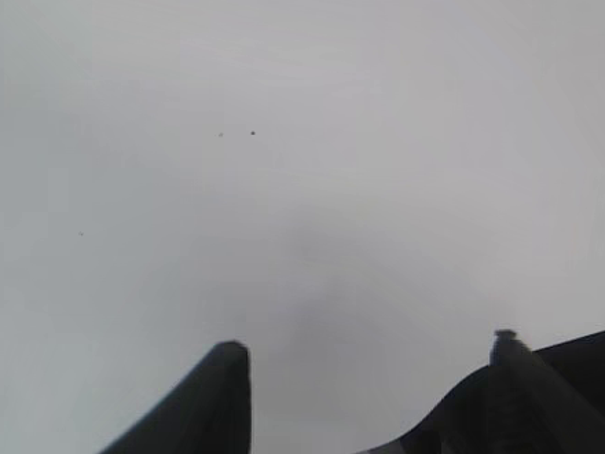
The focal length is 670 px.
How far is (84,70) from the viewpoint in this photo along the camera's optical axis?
0.275m

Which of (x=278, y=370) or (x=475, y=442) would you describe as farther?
(x=475, y=442)

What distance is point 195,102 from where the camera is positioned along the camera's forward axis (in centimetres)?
28.2

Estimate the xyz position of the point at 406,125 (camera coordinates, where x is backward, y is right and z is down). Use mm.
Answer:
(-294, 46, -45)

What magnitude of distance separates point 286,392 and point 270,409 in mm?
10

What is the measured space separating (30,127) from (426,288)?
0.591 feet

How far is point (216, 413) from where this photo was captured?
0.098 metres

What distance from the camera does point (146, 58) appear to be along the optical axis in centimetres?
27.7

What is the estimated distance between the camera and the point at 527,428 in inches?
3.66

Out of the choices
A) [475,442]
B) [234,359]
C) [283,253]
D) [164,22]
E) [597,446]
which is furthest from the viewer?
[475,442]

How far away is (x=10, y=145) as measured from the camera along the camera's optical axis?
0.277 m

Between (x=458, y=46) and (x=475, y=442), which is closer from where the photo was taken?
(x=458, y=46)

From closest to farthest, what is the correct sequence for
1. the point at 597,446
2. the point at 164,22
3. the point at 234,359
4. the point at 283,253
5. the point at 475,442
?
the point at 597,446 → the point at 234,359 → the point at 164,22 → the point at 283,253 → the point at 475,442

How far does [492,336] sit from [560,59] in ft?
0.432

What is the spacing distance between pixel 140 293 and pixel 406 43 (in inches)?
6.12

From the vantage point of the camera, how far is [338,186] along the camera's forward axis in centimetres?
29.5

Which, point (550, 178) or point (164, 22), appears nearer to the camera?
point (164, 22)

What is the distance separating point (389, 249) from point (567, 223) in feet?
0.284

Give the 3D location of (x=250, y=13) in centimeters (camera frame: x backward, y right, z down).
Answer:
(-27.8, -2.1, -8.7)

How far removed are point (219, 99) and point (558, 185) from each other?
0.523 ft

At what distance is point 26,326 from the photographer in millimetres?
291

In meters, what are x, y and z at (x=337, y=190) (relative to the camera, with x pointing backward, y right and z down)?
(-0.296, 0.015, -0.016)

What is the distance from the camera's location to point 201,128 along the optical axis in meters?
0.284
